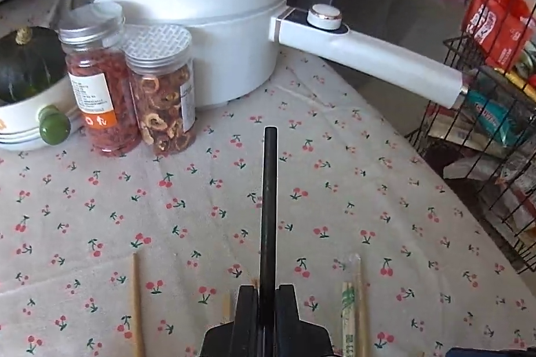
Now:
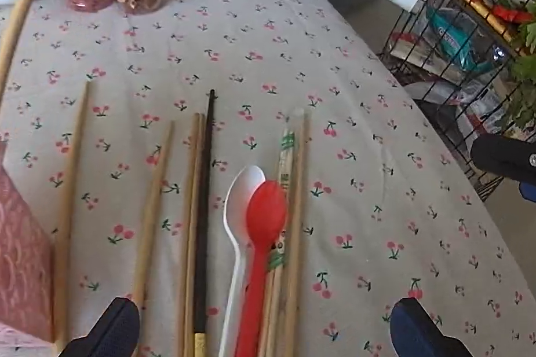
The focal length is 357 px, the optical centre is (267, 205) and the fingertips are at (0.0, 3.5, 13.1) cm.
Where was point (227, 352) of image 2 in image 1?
out of view
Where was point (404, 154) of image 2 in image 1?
[460, 275]
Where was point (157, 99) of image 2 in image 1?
[210, 267]
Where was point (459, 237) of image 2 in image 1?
[516, 348]
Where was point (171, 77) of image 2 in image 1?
[219, 236]
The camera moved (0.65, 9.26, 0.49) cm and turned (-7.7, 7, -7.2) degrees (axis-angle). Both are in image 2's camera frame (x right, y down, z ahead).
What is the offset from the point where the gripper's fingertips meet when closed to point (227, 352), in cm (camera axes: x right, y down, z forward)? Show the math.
Match in image 1: out of view, so can't triangulate
Depth ≈ 20.0 cm
Right of the camera ≈ -2.4 cm
Down from the camera ≈ 8.8 cm
Offset = (right, down, depth) - fingertips = (-2.4, 8.8, 20.0) - (0.0, 3.5, 13.1) = (-2.4, 5.3, 6.9) cm
Between the fingers? no
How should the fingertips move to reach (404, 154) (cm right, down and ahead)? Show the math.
Match in image 1: (460, 275)
Lens distortion: too large to triangulate
Depth ≈ 31.8 cm
Right of the camera ≈ 13.0 cm
Down from the camera ≈ -4.9 cm
Offset = (right, down, depth) - fingertips = (13.0, -4.9, 31.8) - (0.0, 3.5, 13.1) = (13.0, -8.4, 18.7) cm
Between the fingers? no
